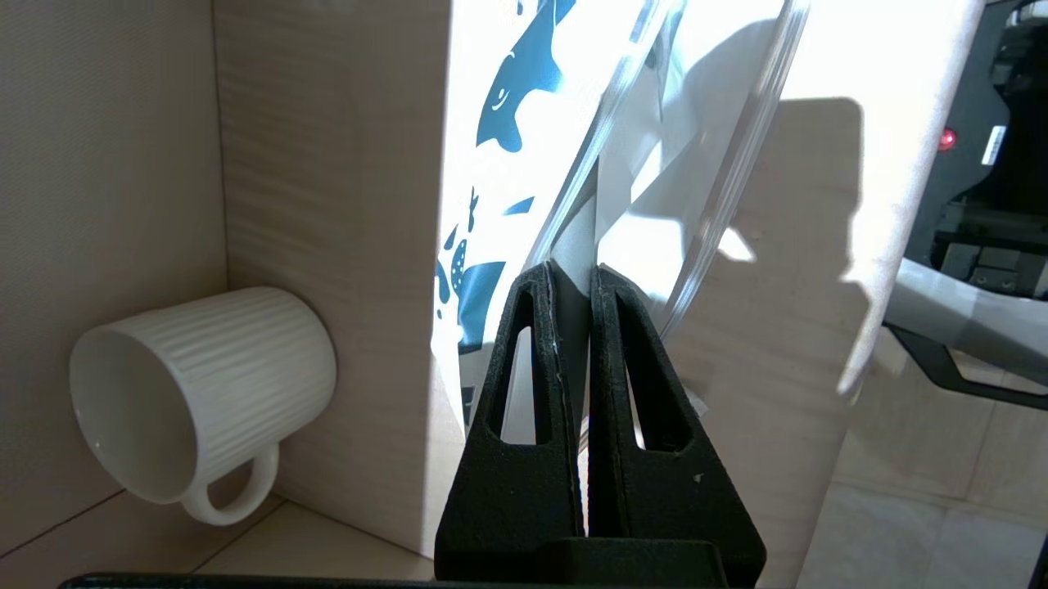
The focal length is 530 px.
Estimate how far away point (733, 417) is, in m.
0.243
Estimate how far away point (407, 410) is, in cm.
30.8
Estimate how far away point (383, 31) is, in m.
0.256
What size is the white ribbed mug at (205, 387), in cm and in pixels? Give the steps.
Physical span ≈ 12.2 cm
Opposite edges: (185, 303), (238, 520)
Apparent span = sqrt((238 - 185)^2 + (520 - 303)^2) = 223 px
